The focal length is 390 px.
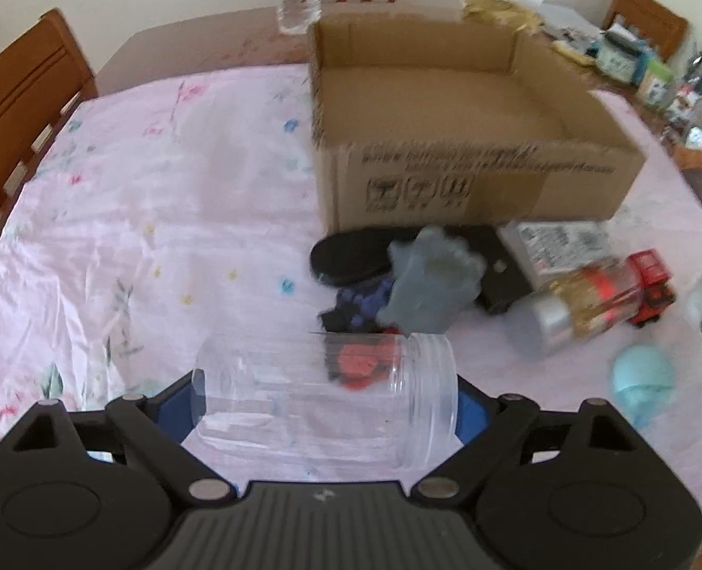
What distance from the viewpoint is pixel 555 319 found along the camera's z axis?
0.636 ft

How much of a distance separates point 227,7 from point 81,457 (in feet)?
4.69

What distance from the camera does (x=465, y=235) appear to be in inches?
10.41

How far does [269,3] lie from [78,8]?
28.26 inches

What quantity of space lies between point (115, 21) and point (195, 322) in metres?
1.41

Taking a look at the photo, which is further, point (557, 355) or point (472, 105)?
point (472, 105)

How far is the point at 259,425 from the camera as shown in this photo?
0.12 m

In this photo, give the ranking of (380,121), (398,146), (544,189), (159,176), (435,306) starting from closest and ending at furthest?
1. (435,306)
2. (398,146)
3. (544,189)
4. (159,176)
5. (380,121)

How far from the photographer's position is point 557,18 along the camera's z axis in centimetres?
94.5

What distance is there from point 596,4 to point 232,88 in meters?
1.62

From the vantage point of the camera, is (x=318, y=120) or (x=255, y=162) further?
(x=255, y=162)

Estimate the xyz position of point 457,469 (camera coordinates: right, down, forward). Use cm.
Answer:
(2.1, 3.5, 6.6)

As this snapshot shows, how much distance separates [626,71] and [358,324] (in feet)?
2.08

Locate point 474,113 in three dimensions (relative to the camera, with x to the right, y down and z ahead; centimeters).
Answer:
(12.4, -16.8, 34.6)

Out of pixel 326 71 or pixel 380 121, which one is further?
pixel 326 71

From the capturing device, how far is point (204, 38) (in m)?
0.49

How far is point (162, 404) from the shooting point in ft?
0.34

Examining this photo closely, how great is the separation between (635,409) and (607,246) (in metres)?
0.14

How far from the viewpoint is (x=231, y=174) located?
301 millimetres

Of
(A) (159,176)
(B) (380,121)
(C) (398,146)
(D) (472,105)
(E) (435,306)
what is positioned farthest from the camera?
(D) (472,105)

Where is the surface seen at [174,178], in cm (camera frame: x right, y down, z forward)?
(-14.9, -9.1, 29.8)

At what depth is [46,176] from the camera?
1.009ft

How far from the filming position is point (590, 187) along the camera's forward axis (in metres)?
0.25
